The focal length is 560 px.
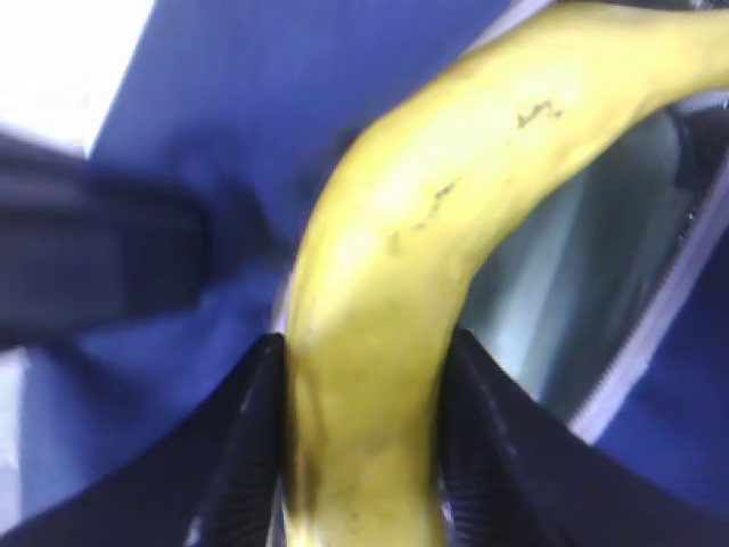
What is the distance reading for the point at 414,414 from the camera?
98 millimetres

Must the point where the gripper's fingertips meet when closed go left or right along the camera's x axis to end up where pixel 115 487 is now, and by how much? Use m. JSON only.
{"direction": "left", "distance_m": 0.029}

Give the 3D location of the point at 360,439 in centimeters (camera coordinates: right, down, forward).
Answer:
(-0.1, 3.2, 9.6)

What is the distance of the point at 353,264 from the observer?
92 mm

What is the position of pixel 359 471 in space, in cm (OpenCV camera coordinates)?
(-0.1, 3.8, 9.7)

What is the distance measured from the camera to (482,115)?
9.0 centimetres

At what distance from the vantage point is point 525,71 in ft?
0.297

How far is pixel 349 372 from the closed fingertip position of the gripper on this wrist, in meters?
0.028

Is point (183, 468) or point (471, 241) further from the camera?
point (471, 241)

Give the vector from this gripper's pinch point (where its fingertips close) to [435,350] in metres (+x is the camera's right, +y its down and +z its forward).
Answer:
(0.013, -0.008, -0.022)

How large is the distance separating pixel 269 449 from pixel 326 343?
23 millimetres

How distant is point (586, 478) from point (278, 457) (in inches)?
2.35

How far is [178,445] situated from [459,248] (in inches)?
2.09

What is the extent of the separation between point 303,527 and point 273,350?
0.031 meters

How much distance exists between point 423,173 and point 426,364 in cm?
3.3

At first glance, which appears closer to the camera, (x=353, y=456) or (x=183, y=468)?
(x=183, y=468)

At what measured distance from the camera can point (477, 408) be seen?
3.49 inches

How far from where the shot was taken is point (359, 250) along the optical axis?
9.2cm

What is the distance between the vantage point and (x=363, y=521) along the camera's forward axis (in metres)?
0.098

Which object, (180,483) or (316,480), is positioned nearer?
(180,483)

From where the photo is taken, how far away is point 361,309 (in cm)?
9.3

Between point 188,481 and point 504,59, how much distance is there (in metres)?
0.077

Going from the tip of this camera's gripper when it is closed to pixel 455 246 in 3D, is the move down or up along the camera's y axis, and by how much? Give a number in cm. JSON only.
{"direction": "up", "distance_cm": 2.7}

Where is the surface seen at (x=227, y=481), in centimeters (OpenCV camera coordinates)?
(-1.8, 2.9, 7.1)

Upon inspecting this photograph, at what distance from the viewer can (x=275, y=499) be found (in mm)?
107
